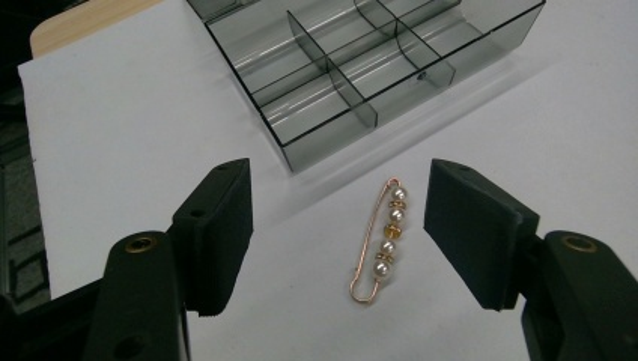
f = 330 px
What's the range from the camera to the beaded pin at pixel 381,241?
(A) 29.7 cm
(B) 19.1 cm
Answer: B
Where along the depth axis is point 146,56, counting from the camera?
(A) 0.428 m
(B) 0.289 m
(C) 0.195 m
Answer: B
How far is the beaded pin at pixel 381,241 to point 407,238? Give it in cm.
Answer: 1.5 cm
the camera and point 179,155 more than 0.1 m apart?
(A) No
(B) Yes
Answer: B
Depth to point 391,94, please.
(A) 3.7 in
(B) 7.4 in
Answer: B
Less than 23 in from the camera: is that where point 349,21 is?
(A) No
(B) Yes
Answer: B
